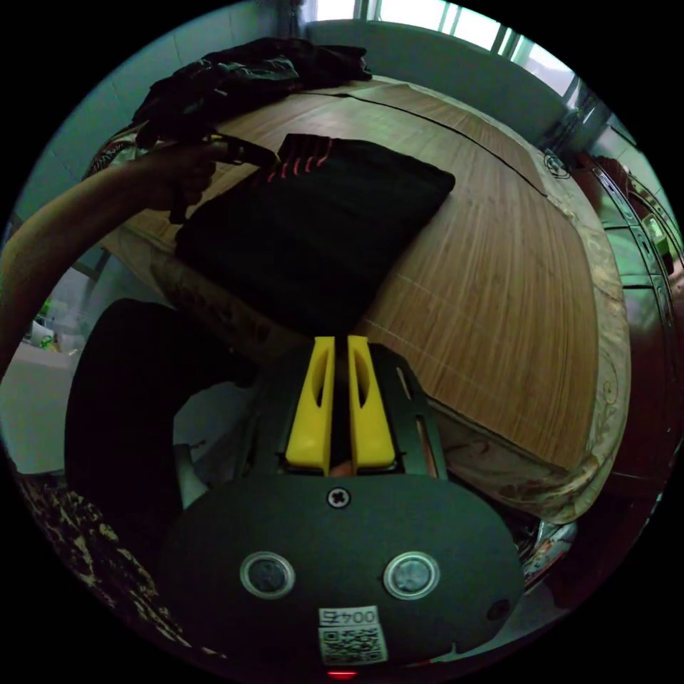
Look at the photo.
What distance separates the spot at pixel <469, 322> from the camera? (Unit: centimetres) Roughly is fine. Format: JSON
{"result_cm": 18}

What distance separates the spot at pixel <223, 243> from the camera? (Unit: centimetres) Roughly is fine. Format: JSON
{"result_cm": 16}

What distance separates the spot at pixel <396, 232> from the camera? (Unit: centimetres) Roughly is fine. Format: JSON
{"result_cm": 18}

